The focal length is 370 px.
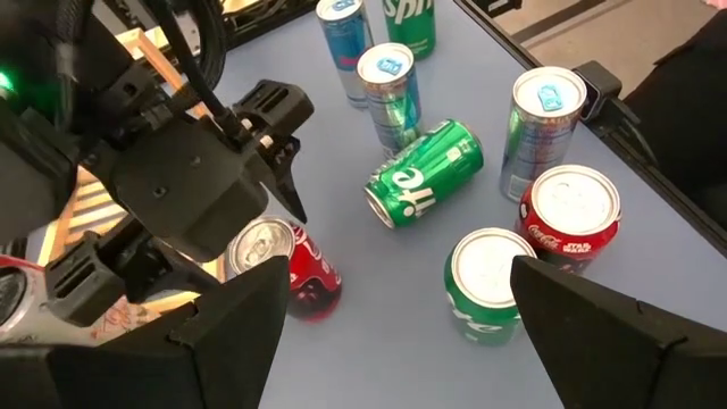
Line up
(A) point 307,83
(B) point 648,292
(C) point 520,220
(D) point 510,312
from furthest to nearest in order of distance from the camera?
1. (A) point 307,83
2. (B) point 648,292
3. (C) point 520,220
4. (D) point 510,312

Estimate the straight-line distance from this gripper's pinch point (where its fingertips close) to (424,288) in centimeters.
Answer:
27.1

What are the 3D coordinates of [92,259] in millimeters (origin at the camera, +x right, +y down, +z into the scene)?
(-148, 28, 197)

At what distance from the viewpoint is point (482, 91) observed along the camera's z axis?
1.547ft

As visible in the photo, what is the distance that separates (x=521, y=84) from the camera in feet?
0.944

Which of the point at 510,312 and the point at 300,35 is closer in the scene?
the point at 510,312

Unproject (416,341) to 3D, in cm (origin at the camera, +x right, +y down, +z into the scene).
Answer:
(4.7, 12.7, 34.7)

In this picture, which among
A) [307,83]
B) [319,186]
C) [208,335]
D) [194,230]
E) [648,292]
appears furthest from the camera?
[307,83]

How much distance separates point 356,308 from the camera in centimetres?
37.4

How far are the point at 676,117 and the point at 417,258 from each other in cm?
31.1

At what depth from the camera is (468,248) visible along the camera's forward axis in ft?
0.831

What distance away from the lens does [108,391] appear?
42mm

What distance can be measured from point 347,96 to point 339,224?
0.657ft

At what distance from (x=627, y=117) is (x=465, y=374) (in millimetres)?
298

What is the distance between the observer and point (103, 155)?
15.9cm

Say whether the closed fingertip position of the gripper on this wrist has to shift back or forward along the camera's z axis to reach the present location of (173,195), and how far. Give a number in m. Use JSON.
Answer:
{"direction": "forward", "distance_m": 0.051}

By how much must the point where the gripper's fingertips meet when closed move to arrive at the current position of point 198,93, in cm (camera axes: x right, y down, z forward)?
(-8.8, -7.1, 5.9)

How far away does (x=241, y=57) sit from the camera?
24.31 inches

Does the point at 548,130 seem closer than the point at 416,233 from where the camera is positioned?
Yes

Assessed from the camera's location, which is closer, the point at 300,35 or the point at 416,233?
the point at 416,233

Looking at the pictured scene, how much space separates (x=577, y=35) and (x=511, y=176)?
1.448 meters

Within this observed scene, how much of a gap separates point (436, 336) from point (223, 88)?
1.616ft

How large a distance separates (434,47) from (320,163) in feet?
0.791

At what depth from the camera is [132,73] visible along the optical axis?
160 millimetres

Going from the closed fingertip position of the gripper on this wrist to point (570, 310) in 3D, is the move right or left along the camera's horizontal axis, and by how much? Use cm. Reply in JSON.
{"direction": "right", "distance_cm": 3.4}

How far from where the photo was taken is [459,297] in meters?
0.245

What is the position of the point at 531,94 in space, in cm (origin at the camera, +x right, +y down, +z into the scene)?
(12.6, -8.7, 28.2)
